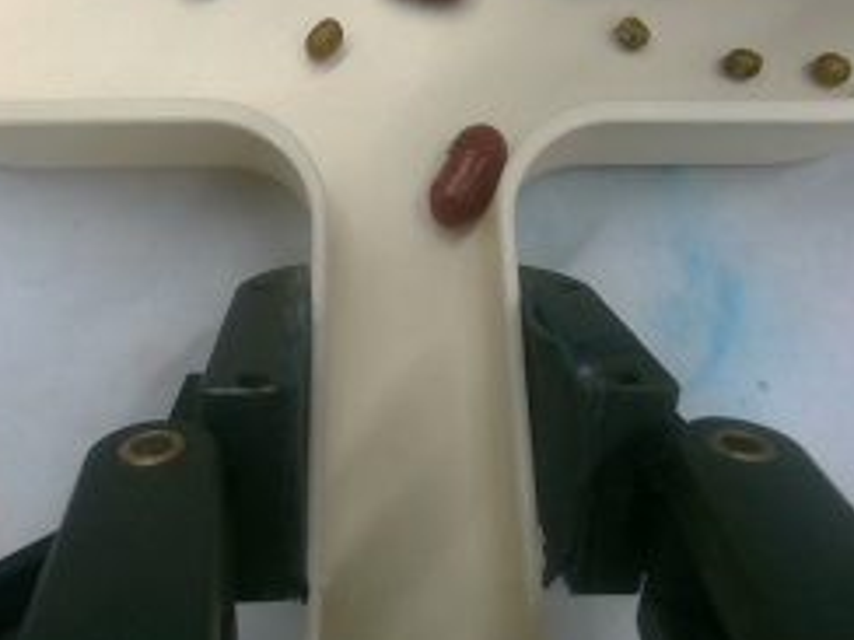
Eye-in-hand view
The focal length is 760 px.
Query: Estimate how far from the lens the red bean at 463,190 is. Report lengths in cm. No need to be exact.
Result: 10 cm
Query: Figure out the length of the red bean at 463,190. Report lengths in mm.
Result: 14 mm
